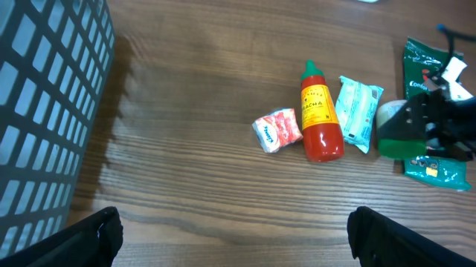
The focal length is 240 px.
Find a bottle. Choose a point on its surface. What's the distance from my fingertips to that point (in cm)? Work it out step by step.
Where the fingertips would meet: at (236, 219), depth ≈ 9.5 cm
Bottle: at (321, 127), depth ≈ 37.0 cm
Forward = object depth − fingertip depth = 37.0 − 9.5 = 27.5 cm
Right of the fingertips ≈ 12.8 cm
Down from the fingertips ≈ -4.5 cm
Straight-line distance = √(forward² + right² + down²) = √(27.5² + 12.8² + (-4.5)²) = 30.7 cm
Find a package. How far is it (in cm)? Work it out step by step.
Location: (359, 96)
Edges: (347, 142), (361, 84)
Span in the image = √((361 − 347)² + (142 − 84)²) = 60 px
Real span ≈ 11.0 cm
Distance = focal length × real span / span in the image = 240 × 11.0 / 60 = 44.0 cm
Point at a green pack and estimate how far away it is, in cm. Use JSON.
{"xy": [439, 171], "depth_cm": 43.4}
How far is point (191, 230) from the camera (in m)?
0.351
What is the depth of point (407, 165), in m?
0.428
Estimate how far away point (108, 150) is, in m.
0.356
